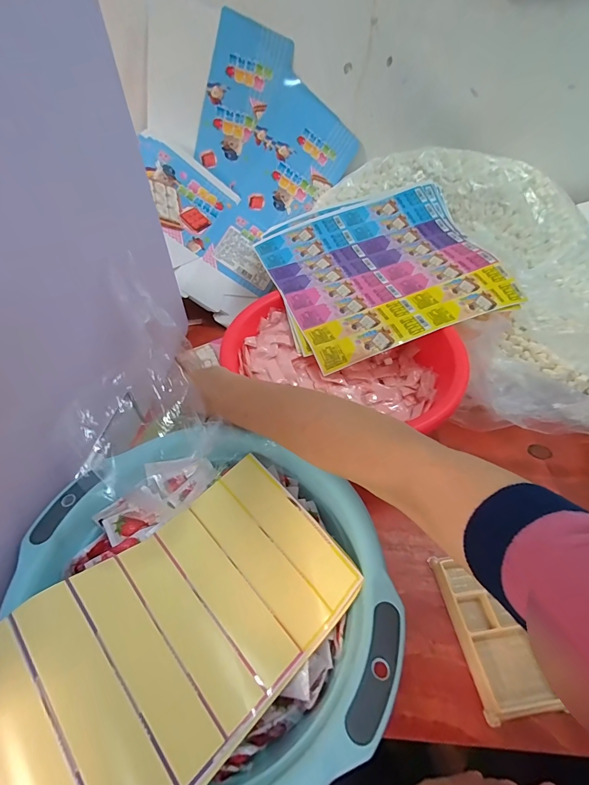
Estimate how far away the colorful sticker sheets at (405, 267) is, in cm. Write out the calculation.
Endpoints: (299, 350), (507, 273)
Actual size ≈ 37.5 cm
Size in the image = √((507 − 299)² + (350 − 273)²) = 222 px
Focal length ≈ 360 px
Distance from the camera = focal length × actual size ÷ size in the image = 360 × 37.5 ÷ 222 = 60.8 cm
